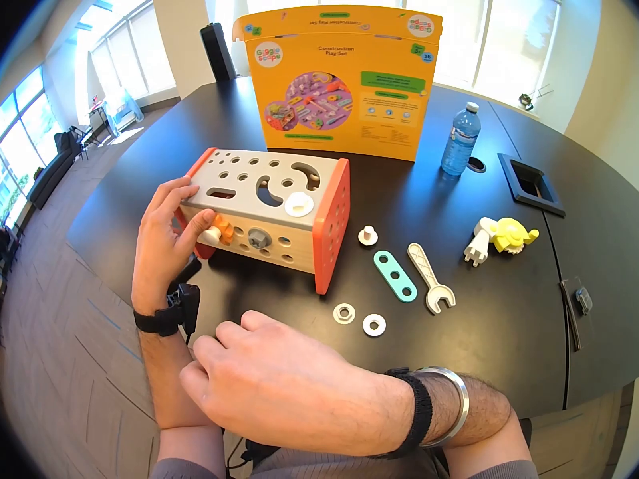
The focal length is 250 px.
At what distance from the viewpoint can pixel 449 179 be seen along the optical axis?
20.36 inches

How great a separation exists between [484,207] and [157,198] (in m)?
0.634

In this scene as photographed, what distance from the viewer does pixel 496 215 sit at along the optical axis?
45.3cm

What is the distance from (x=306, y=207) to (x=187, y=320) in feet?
0.769

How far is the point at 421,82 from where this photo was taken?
0.381 m

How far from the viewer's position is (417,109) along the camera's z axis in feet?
1.421

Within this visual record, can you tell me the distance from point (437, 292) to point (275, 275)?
0.901 feet

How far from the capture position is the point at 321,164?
1.080 feet

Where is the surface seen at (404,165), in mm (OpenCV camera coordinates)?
(206, -182, 559)

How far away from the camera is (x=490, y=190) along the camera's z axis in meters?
0.500

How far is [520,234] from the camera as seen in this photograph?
0.371 m

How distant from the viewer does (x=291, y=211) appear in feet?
0.923

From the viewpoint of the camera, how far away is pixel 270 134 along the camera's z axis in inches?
22.62

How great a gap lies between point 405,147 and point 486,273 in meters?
0.331

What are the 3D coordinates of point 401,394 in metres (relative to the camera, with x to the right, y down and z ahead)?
(0.048, 0.093, 0.120)

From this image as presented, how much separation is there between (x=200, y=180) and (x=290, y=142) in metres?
0.314

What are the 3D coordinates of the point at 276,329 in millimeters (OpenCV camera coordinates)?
(-30, 61, 157)

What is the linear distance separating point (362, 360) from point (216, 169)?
1.175 feet
